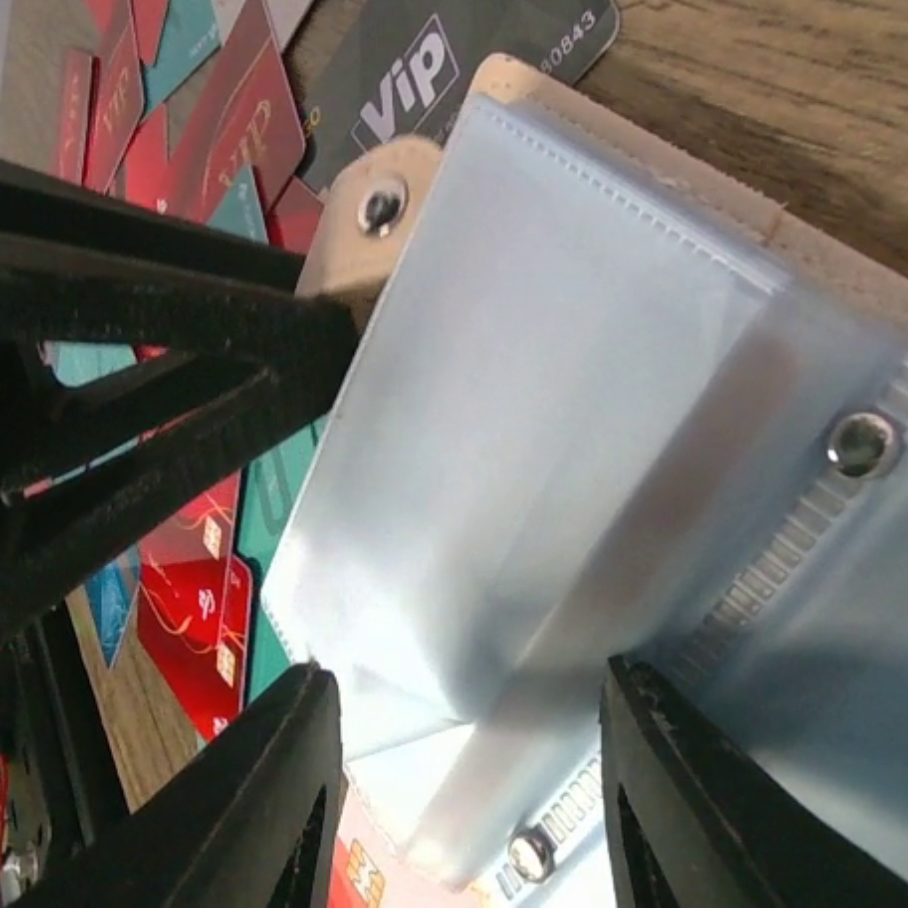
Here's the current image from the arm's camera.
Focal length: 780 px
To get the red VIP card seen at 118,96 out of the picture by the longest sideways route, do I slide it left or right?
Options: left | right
right
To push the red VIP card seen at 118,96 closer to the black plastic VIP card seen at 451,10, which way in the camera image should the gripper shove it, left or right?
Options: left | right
right
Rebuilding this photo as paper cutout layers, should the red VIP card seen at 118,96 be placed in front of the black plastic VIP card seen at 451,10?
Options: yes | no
no
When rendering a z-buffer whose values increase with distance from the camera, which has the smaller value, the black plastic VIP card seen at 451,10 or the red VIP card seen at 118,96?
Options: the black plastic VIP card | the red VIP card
the black plastic VIP card
